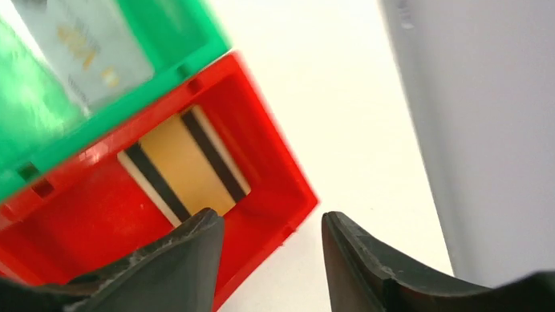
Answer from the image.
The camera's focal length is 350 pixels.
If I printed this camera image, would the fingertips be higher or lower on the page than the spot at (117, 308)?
higher
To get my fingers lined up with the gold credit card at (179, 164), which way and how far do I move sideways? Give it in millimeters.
left 71 millimeters
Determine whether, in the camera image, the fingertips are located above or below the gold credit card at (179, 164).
below
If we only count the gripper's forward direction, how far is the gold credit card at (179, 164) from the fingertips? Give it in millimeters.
90 millimeters
